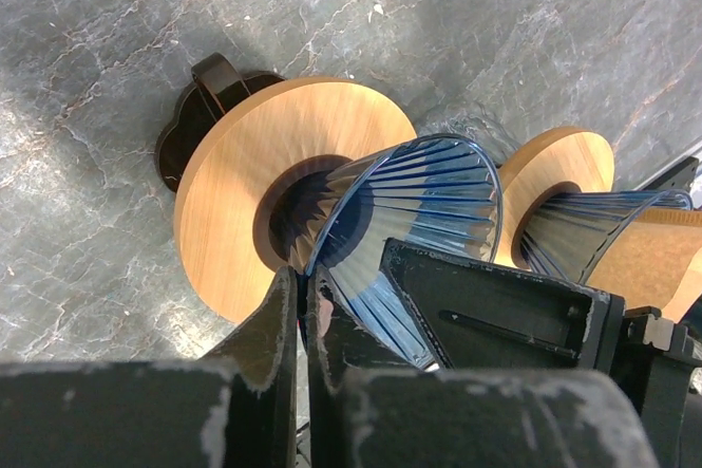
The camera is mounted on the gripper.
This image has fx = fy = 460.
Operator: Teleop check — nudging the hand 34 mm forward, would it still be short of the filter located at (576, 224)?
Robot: yes
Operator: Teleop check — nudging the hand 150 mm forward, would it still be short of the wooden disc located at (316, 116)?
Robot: no
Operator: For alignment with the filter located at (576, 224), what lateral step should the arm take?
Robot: right 141 mm
